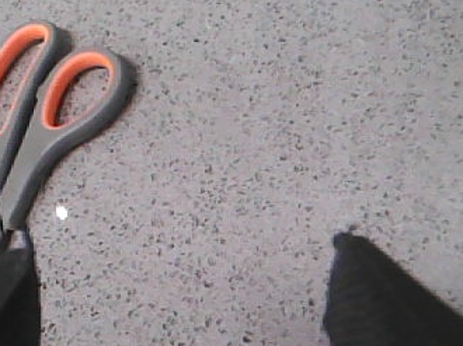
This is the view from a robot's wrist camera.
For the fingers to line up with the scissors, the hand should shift 0.075 m left.
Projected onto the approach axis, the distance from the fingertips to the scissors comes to 0.183 m.
